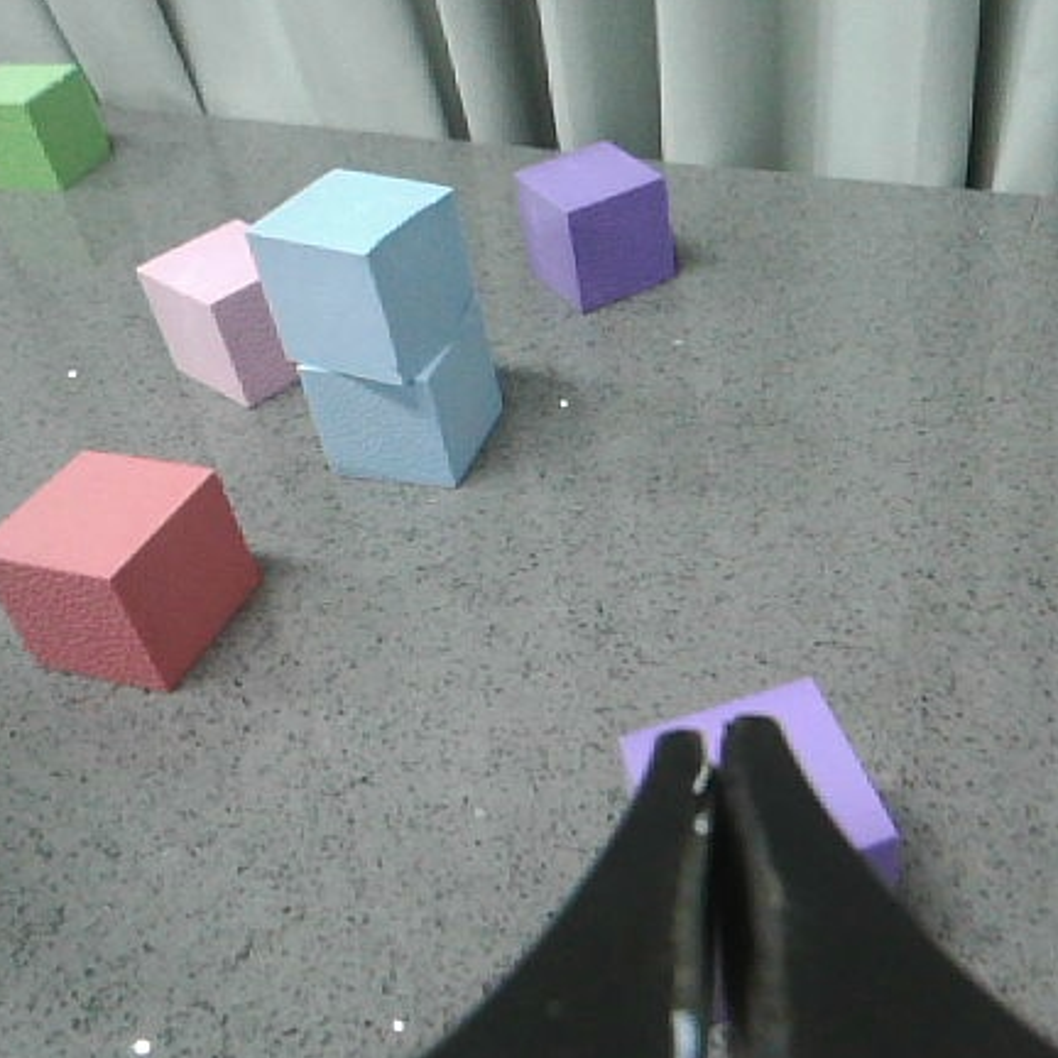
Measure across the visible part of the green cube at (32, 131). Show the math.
True span ≈ 9.4 cm
Edge pixels: (1, 63), (60, 190)
Span in pixels = √((60 - 1)² + (190 - 63)²) = 140 px
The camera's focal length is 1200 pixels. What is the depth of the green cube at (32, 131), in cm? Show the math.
Distance = focal length × true span / span in pixels = 1200 × 9.4 / 140 = 80.6 cm
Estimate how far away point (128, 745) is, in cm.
43.6
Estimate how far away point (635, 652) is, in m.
0.46
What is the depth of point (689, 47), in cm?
73.9
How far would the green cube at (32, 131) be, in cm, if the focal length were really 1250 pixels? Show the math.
Distance = focal length × true span / span in pixels = 1250 × 9.4 / 140 = 83.9 cm
